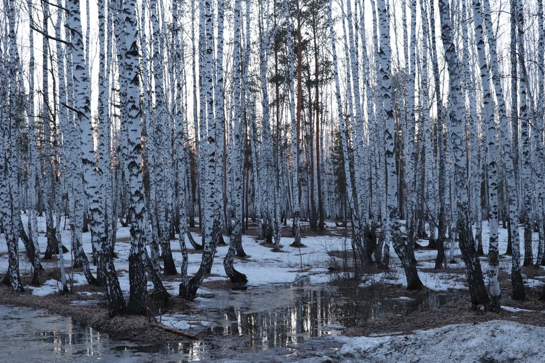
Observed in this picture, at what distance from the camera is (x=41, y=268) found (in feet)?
44.4

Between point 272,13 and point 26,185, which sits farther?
point 26,185

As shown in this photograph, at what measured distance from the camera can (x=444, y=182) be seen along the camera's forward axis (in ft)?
63.0

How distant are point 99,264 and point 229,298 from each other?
3.21 m

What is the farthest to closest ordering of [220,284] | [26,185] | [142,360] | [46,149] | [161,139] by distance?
[26,185], [46,149], [161,139], [220,284], [142,360]

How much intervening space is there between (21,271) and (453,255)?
15.7 m

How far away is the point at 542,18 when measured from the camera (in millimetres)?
9847

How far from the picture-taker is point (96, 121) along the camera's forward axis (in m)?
26.9

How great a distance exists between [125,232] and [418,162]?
65.0 feet

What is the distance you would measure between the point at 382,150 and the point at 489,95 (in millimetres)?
24152

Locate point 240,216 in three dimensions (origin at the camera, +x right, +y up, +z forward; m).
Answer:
(-1.20, -1.32, 16.49)

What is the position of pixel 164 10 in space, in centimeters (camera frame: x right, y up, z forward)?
(-503, 793, 2060)

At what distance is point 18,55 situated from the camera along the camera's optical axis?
1356 centimetres

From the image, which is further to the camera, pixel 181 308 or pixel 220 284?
pixel 220 284

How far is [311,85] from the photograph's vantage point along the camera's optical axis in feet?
88.1

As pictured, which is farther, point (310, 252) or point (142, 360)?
point (310, 252)

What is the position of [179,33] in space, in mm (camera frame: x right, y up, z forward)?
(-4674, 7443, 22432)

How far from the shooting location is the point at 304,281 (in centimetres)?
1365

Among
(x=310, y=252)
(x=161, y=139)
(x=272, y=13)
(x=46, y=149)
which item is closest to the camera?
(x=161, y=139)

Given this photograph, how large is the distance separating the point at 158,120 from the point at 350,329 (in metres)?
9.82

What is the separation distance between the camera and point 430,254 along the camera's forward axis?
19607mm

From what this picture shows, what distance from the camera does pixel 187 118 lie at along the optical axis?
122 feet

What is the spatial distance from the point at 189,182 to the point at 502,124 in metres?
26.2
